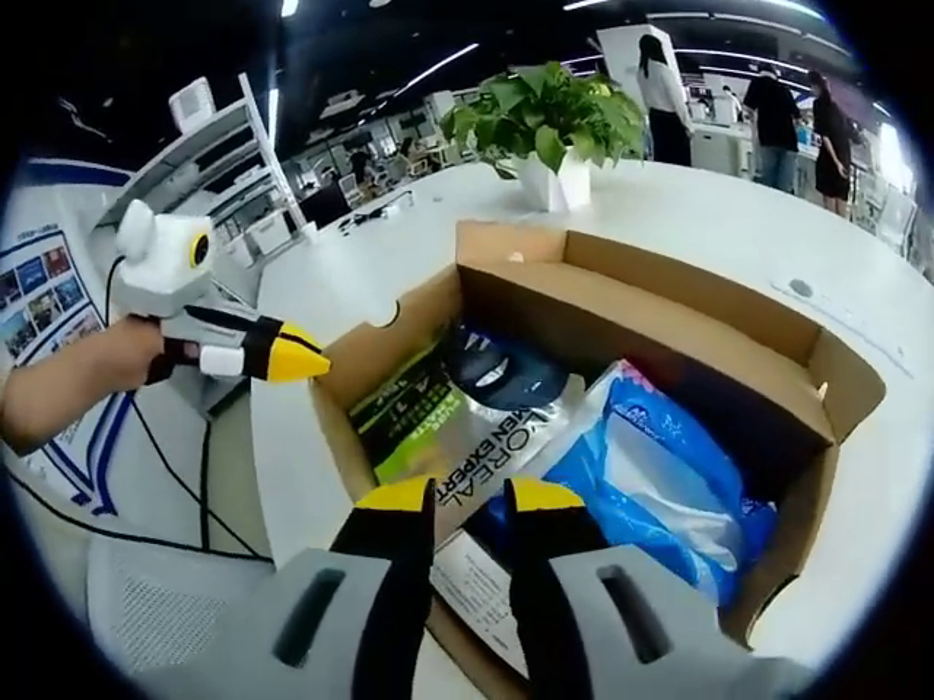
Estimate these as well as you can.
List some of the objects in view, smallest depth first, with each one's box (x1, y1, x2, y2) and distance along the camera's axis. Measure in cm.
blue plastic package: [528, 360, 776, 605], 9.7 cm
green black package: [350, 325, 584, 510], 17.2 cm
green potted plant: [441, 63, 644, 211], 36.1 cm

